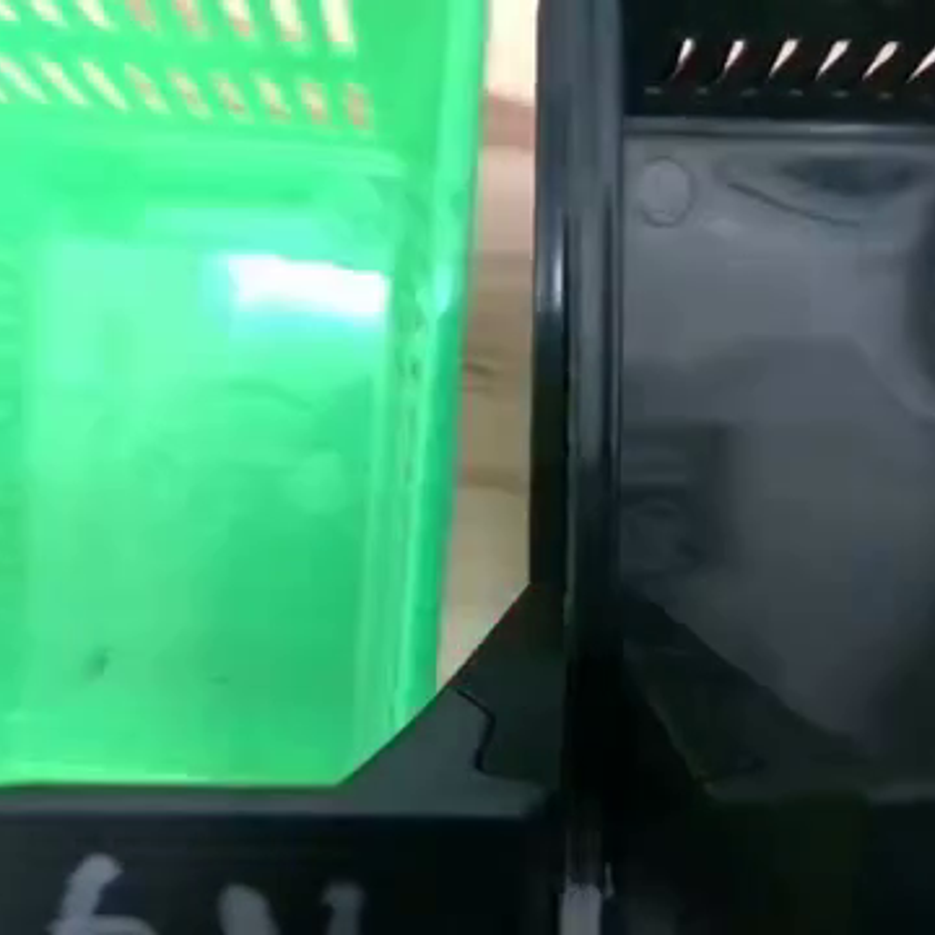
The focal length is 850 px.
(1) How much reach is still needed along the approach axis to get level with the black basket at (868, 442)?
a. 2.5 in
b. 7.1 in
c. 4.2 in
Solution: a. 2.5 in
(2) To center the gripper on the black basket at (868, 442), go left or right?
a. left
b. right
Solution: b. right
